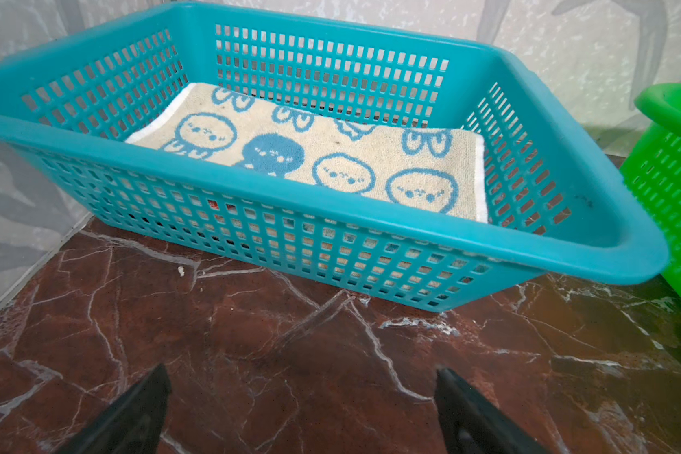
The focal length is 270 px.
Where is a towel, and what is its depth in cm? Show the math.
Location: (420, 167)
Edge pixels: (163, 111), (484, 178)
Size in the image = √((484 - 163)² + (178 - 111)²) = 328 px
Actual size ≈ 25.7 cm
Distance = focal length · actual size / size in the image = 270 · 25.7 / 328 = 21.2 cm
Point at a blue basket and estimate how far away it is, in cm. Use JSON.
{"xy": [70, 94], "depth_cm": 20.1}
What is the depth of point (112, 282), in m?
0.196
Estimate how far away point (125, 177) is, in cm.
14.9
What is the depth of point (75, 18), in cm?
25.6
